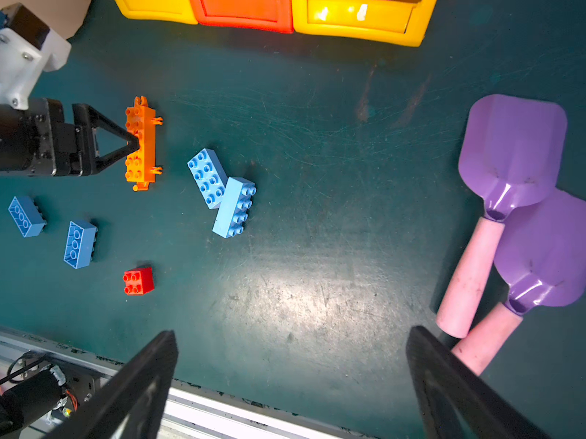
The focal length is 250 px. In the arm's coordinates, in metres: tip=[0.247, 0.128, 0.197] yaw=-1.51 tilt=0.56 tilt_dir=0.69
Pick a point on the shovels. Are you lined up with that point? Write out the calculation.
Shovels: at (511, 145)
Where the gripper would land: (338, 248)
Offset right in the picture ≈ 0.142 m
Offset up in the picture ≈ 0.092 m
Picture right, in the arm's axes = (cos(yaw), sin(yaw)) = (cos(-1.51), sin(-1.51)) = (0.061, -0.998)
Picture up, in the arm's axes = (-sin(yaw), cos(yaw)) = (0.998, 0.061)
Move = offset right × picture right + offset up × picture up = 0.142 × (0.061, -0.998) + 0.092 × (0.998, 0.061) = (0.100, -0.136) m
New position = tip + move = (0.247, 0.128) + (0.100, -0.136) = (0.347, -0.008) m
Length of the move = √(0.100² + (-0.136)²) = 0.169 m
Lined up (within 0.02 m)? 0.169 ≥ 0.02, so no
